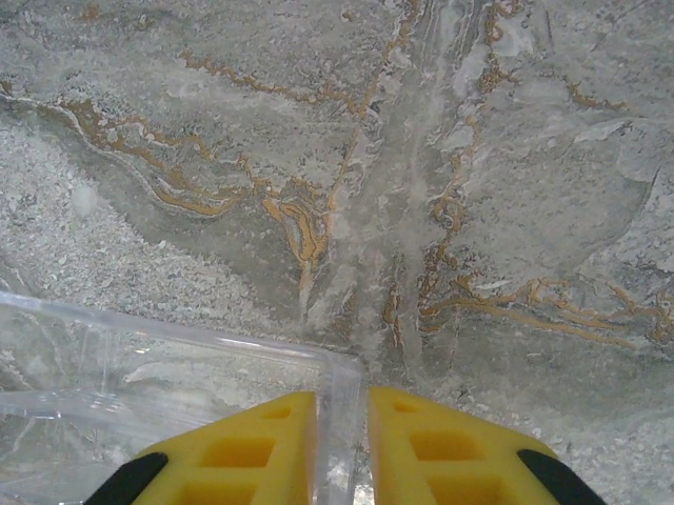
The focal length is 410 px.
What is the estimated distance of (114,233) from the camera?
0.163 m

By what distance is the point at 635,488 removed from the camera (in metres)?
0.129

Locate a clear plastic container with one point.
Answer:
(157,358)

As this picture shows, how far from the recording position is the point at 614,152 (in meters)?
0.127

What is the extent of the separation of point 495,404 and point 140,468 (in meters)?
0.114

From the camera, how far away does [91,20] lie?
161mm

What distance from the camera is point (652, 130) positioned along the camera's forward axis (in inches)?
4.89

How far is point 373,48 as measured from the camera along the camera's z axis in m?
0.140

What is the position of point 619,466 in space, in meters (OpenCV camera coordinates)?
(0.090, 0.068, 0.130)

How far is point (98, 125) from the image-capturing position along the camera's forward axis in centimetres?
16.2

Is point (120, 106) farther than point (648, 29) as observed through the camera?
Yes

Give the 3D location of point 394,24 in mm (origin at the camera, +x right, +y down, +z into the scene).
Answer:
(19, -77, 138)

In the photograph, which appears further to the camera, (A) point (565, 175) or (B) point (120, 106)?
(B) point (120, 106)

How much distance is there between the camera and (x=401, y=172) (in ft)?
0.459

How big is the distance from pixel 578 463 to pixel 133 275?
17.3 cm

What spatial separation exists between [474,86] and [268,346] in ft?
0.377

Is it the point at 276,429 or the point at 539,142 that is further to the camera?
the point at 539,142
